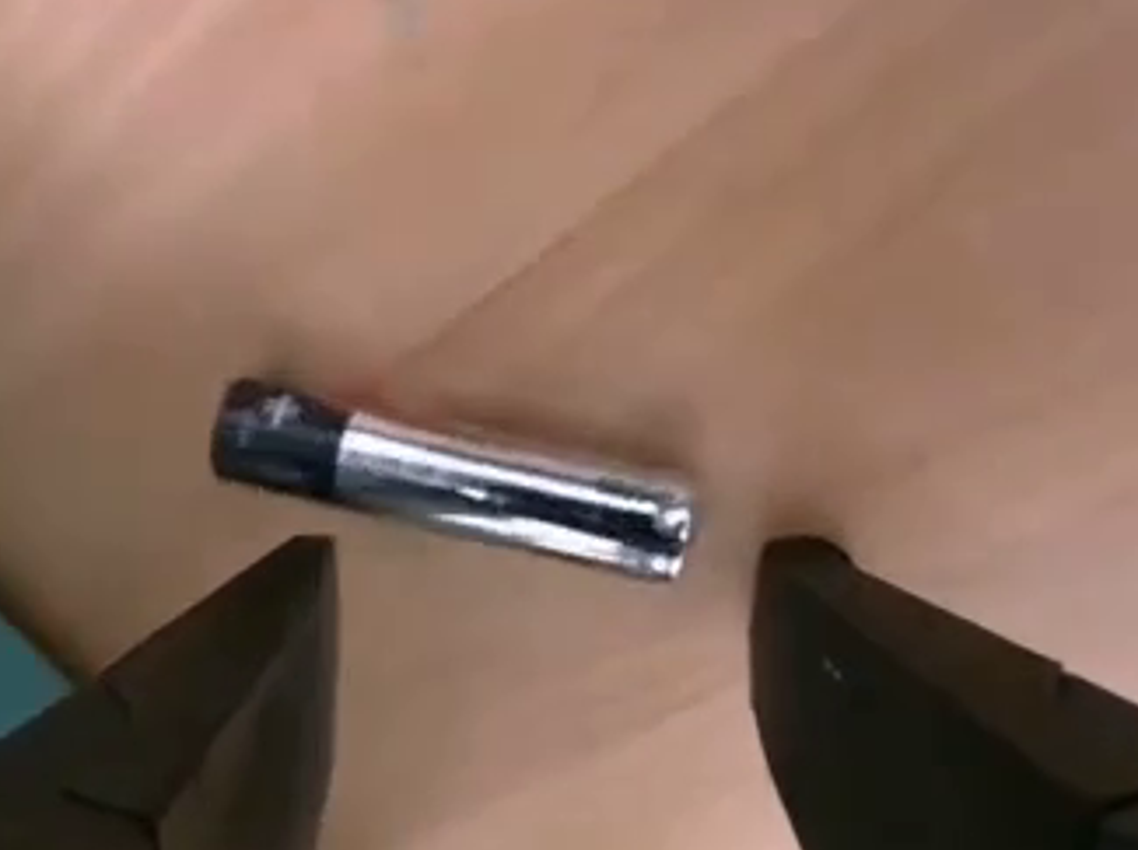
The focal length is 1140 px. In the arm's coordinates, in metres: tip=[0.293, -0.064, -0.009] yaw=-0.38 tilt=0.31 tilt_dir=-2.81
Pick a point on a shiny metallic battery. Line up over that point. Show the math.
Shiny metallic battery: at (456, 480)
Going straight down, the gripper lands at: (545, 583)
Error right in the picture ≈ -0.008 m
Error up in the picture ≈ 0.014 m
Picture right, in the arm's axes = (cos(yaw), sin(yaw)) = (cos(-0.38), sin(-0.38)) = (0.929, -0.371)
Picture up, in the arm's axes = (-sin(yaw), cos(yaw)) = (0.371, 0.929)
Move = error right * picture right + error up * picture up = -0.008 * (0.929, -0.371) + 0.014 * (0.371, 0.929) = (-0.002, 0.016) m
New position = tip + move = (0.293, -0.064) + (-0.002, 0.016) = (0.291, -0.048) m
Distance to move = sqrt((-0.002)^2 + 0.016^2) = 0.016 m
Lined up to begin with (within 0.02 m)? 0.016 < 0.02, so yes
